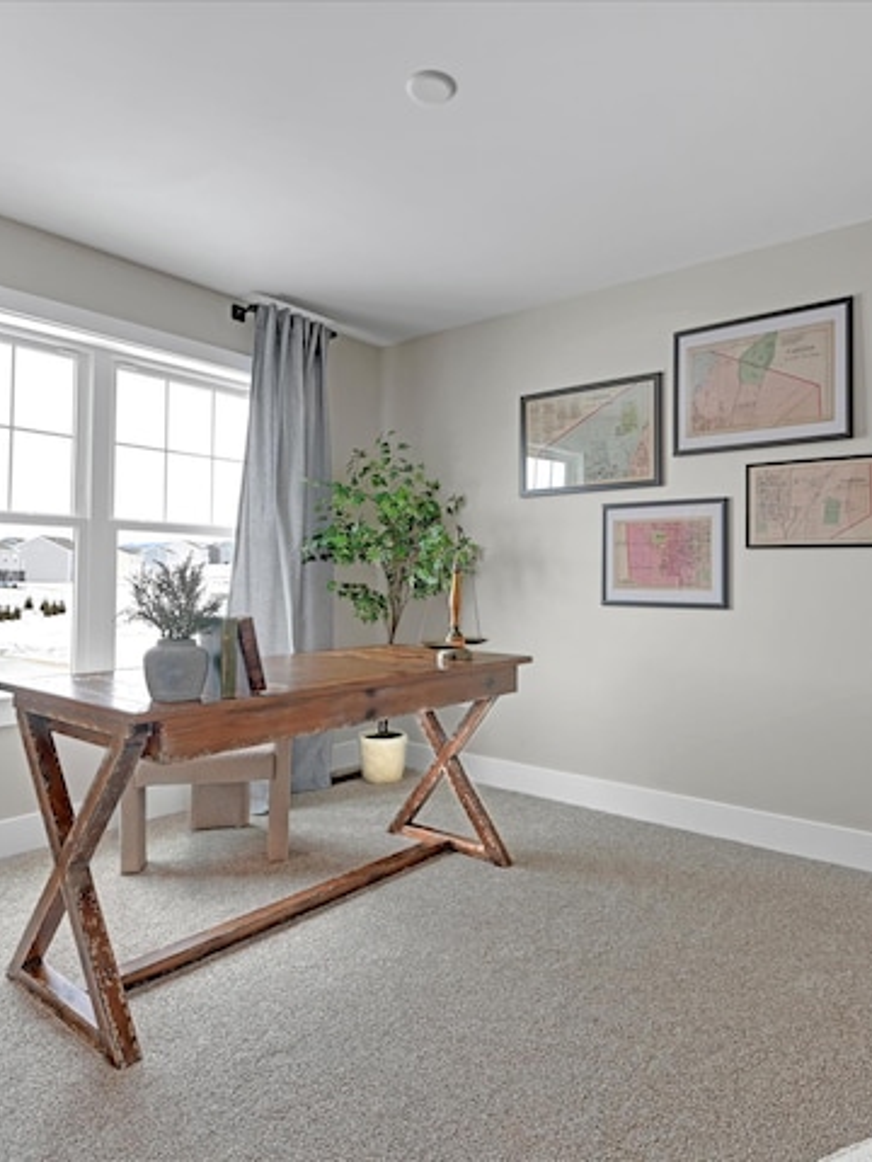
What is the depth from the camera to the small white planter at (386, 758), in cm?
404.7
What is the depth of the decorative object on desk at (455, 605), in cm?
277.7
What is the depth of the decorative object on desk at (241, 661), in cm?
190.1
